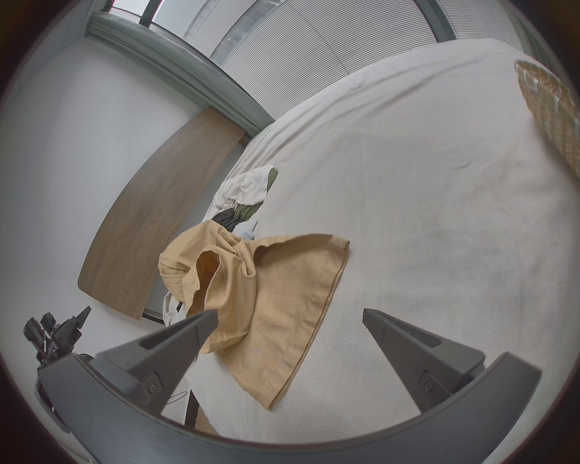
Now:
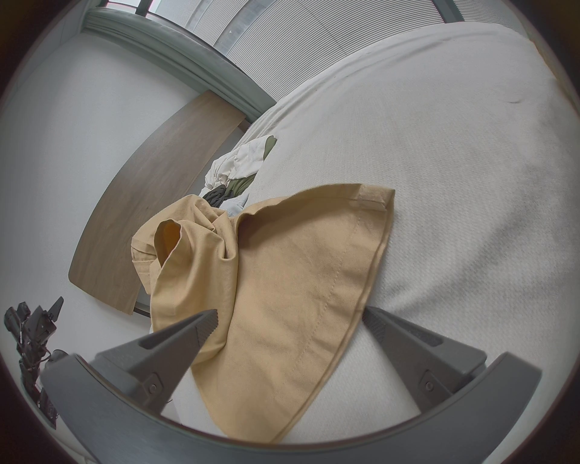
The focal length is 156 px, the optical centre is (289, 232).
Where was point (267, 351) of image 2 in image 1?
[278, 330]
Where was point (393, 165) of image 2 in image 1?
[354, 220]
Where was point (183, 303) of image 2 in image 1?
[224, 305]
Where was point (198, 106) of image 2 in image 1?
[201, 121]
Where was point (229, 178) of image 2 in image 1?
[237, 203]
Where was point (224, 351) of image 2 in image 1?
[249, 335]
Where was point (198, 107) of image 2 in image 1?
[201, 122]
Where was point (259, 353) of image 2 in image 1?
[273, 333]
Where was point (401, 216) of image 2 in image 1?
[353, 253]
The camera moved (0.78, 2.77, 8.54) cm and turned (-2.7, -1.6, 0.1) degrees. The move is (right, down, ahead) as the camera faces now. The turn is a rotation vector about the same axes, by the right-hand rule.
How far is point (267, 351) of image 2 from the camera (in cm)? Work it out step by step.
Match in image 1: (278, 330)
Lens distortion: too large to triangulate
Depth by eye: about 10.0 cm
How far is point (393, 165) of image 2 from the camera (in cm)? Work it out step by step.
Match in image 1: (354, 220)
Lens distortion: too large to triangulate
Depth by eye: about 10.2 cm
